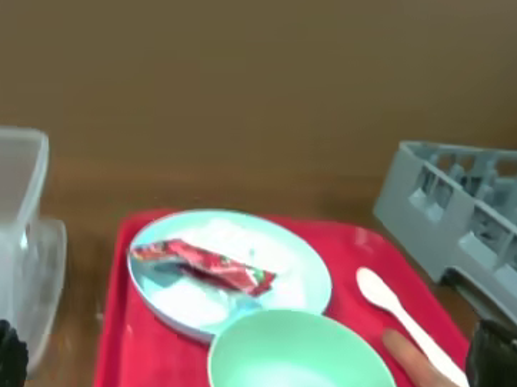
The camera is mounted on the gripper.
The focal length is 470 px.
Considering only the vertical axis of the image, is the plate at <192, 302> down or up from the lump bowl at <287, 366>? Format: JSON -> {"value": "up"}
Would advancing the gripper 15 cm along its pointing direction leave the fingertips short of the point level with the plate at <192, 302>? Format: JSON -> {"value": true}
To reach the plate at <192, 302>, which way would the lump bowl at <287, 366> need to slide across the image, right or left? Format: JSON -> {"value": "left"}
